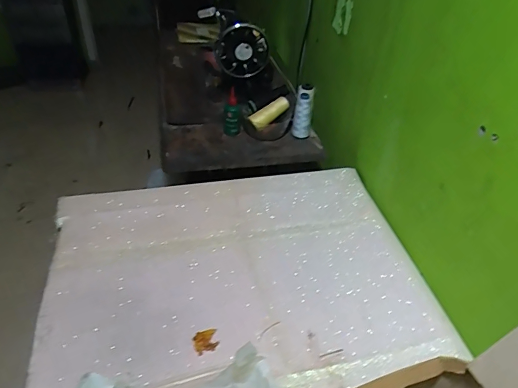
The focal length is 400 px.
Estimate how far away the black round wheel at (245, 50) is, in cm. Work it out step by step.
Edges: (241, 22), (241, 78)
Real size: about 14.3 cm
Size in the image = 78 - 22 = 56 px
Depth = focal length * real size / size in the image = 400 * 14.3 / 56 = 102.1 cm
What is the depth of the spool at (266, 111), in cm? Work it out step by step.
Edges: (252, 125), (289, 101)
Real size: about 10.7 cm
Size in the image = sqrt((289 - 252)^2 + (125 - 101)^2) = 44 px
Depth = focal length * real size / size in the image = 400 * 10.7 / 44 = 97.3 cm
